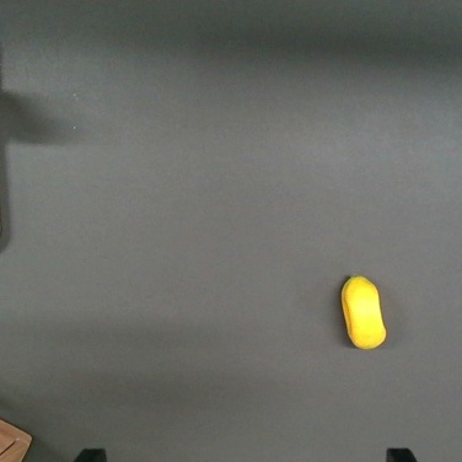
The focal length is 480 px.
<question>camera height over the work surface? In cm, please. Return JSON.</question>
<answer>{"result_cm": 56.5}</answer>
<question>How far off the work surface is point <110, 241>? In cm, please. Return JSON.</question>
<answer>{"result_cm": 0.0}</answer>
